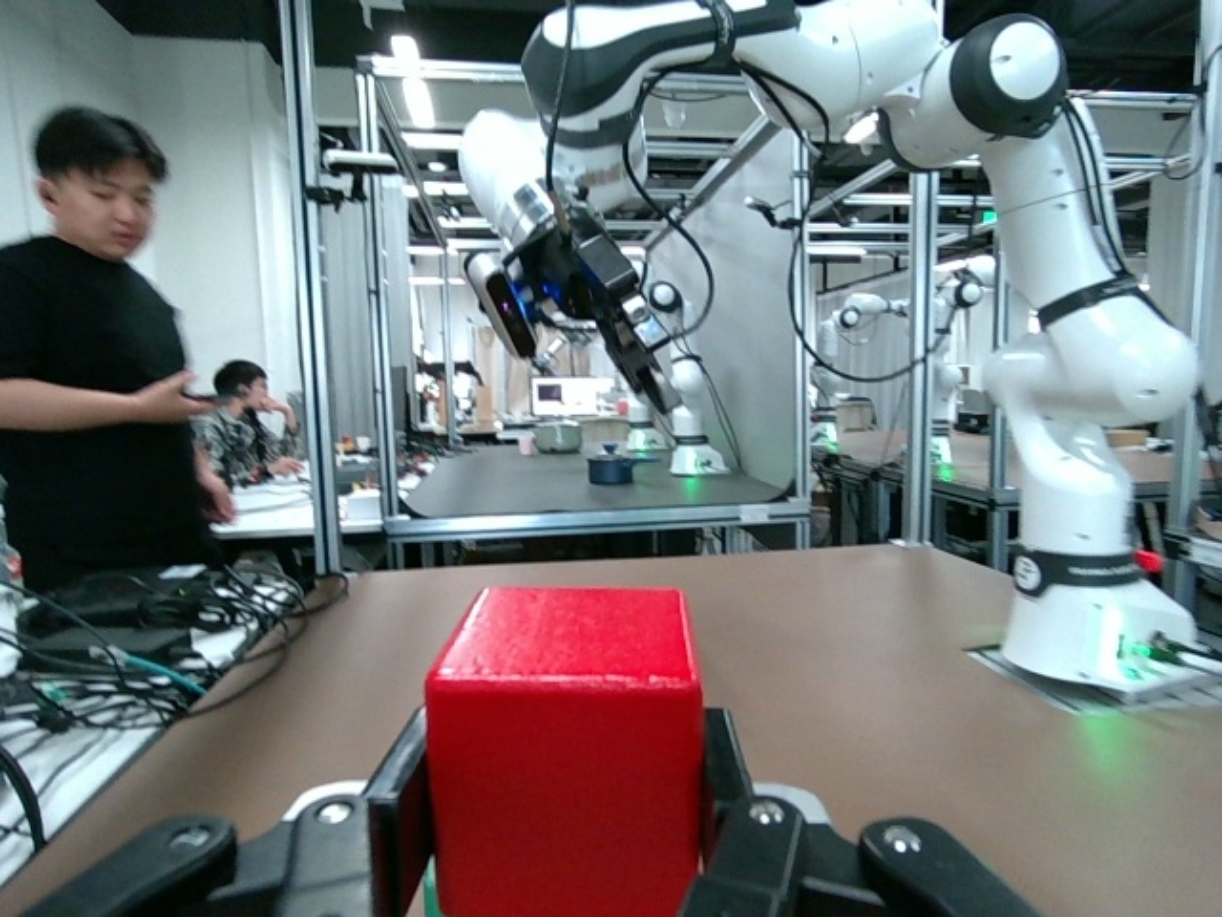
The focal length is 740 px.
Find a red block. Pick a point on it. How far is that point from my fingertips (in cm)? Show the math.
Where the fingertips would meet: pixel (570, 746), depth ≈ 16.4 cm
Red block: pixel (562, 692), depth ≈ 13.1 cm
Ahead = object depth − fingertip depth = 13.1 − 16.4 = -3.3 cm
Right of the fingertips ≈ 0.1 cm
Down from the fingertips ≈ -2.2 cm
Distance = √(ahead² + right² + down²) = √((-3.3)² + 0.1² + (-2.2)²) = 4.0 cm
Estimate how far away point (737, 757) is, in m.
0.14
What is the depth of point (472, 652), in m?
0.14
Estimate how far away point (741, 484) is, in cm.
255.1
